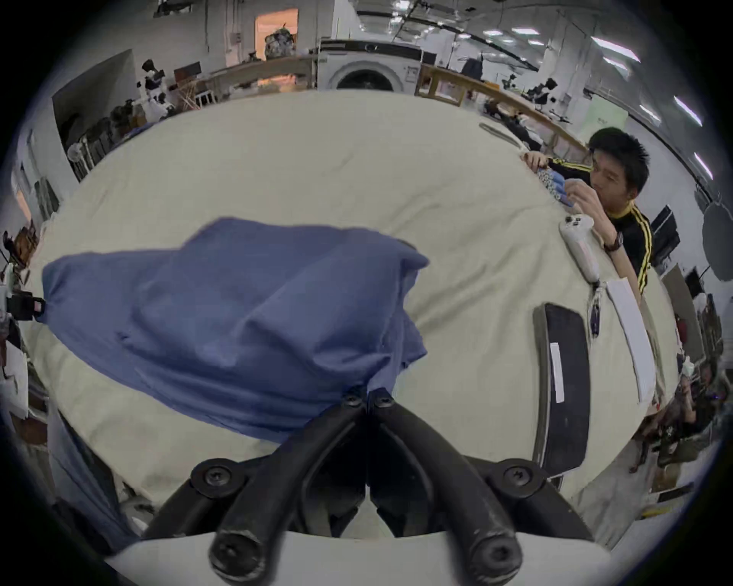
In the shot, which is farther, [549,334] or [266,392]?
[549,334]

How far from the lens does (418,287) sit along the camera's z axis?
17.2 cm

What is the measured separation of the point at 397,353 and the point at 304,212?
0.540ft

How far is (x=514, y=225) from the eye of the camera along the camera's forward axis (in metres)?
0.232

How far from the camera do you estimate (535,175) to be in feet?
1.235

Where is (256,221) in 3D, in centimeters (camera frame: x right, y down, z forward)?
(-10.8, -7.1, 18.9)

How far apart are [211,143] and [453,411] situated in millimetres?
562

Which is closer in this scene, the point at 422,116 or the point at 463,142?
the point at 463,142

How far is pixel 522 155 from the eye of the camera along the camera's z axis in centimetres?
42.7

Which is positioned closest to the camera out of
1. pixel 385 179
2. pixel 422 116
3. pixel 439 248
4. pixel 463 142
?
pixel 439 248

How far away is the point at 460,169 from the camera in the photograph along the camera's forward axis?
28.9 centimetres

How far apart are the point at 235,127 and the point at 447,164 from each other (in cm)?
45.7

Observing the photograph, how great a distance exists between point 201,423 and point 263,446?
5.2 cm

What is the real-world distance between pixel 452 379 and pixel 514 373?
0.059 meters

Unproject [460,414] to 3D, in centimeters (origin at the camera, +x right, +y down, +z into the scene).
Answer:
(6.5, 8.3, 12.5)

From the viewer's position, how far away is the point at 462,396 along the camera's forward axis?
131 mm

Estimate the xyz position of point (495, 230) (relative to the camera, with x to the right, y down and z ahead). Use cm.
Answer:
(15.2, -7.4, 22.0)

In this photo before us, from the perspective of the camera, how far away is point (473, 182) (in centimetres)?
27.3

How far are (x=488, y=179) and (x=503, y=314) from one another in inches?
9.92

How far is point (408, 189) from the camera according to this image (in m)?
0.239

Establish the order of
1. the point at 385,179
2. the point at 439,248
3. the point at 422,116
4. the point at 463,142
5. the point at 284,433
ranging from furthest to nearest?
the point at 422,116 > the point at 463,142 > the point at 385,179 > the point at 439,248 > the point at 284,433

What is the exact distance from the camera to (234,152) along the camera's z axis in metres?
0.269

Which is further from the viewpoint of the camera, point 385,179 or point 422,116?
point 422,116
